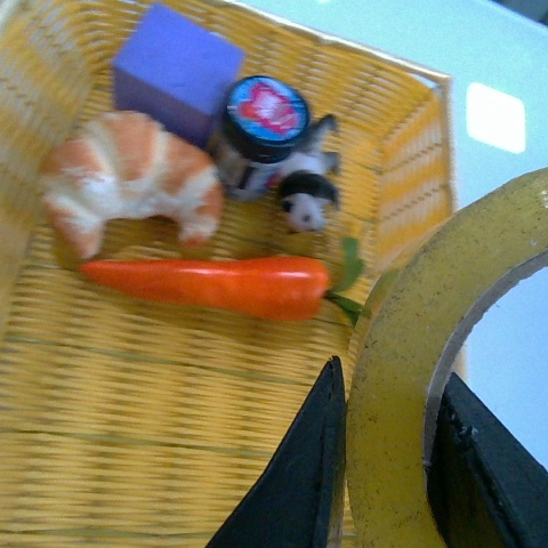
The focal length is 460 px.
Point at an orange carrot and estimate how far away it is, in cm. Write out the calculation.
Pixel: (210, 283)
Endpoints: (109, 288), (327, 288)
Size in pixels = 327 − 109 = 218 px
Actual size ≈ 12.6 cm
Depth = focal length × actual size / size in pixels = 460 × 12.6 / 218 = 26.6 cm
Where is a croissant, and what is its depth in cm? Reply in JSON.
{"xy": [131, 177], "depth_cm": 25.1}
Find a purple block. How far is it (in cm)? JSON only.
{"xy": [176, 67], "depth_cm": 25.9}
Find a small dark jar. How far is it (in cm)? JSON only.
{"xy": [256, 131], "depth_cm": 24.5}
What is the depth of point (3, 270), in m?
0.242
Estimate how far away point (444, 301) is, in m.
0.085
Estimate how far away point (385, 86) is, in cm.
34.7
